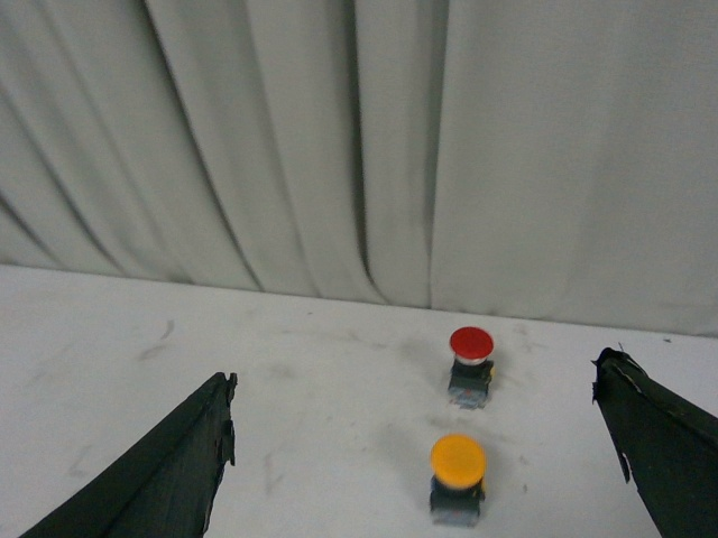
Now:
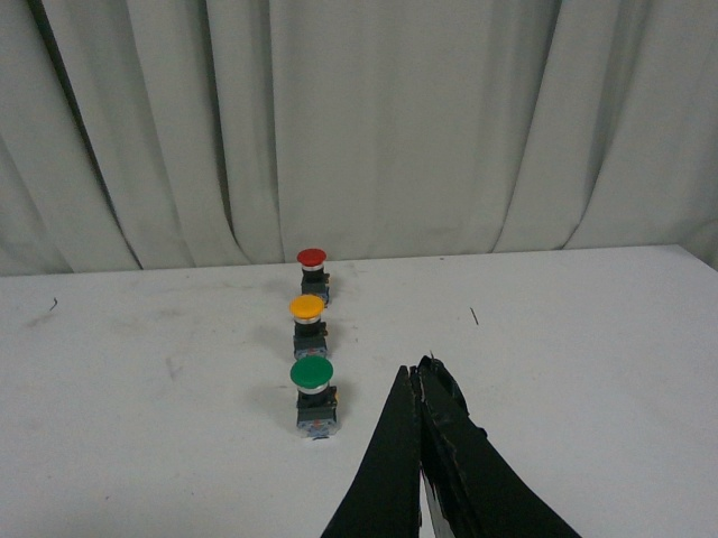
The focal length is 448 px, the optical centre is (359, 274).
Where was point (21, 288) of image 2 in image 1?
[143, 299]
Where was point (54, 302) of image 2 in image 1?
[168, 326]
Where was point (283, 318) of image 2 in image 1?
[419, 416]
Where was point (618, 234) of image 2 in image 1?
out of view
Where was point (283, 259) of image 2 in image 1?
[429, 305]
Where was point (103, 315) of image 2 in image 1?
[211, 358]
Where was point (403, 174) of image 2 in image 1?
[637, 223]
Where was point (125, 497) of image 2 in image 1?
out of view
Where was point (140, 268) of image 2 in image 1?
[260, 290]
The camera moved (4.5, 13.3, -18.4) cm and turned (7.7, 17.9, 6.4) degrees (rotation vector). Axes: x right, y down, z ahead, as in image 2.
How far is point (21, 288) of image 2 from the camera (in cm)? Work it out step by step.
In image 1: (143, 299)
Lens distortion: small
With the camera's turn undone = (143, 299) rotated by (-7.7, -17.9, -6.4) degrees = (-67, 415)
Disparity in y = 415 - 288 = 127 px
Pixels from centre = 415 - 274 = 141 px
Depth = (focal length * move down - pixels from centre * move ahead) / disparity = (448 * 13.3 - 141 * (-18.4)) / 127 = (5958.4 - (-2594.4)) / 127 = 8552.8 / 127 = 67.3 cm
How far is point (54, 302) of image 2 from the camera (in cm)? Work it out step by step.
In image 1: (168, 326)
Lens distortion: small
With the camera's turn undone = (168, 326) rotated by (-7.7, -17.9, -6.4) degrees = (-27, 443)
Disparity in y = 443 - 302 = 141 px
Pixels from centre = 443 - 274 = 169 px
Depth = (focal length * move down - pixels from centre * move ahead) / disparity = (448 * 13.3 - 169 * (-18.4)) / 141 = (5958.4 - (-3109.6)) / 141 = 9068 / 141 = 64.3 cm
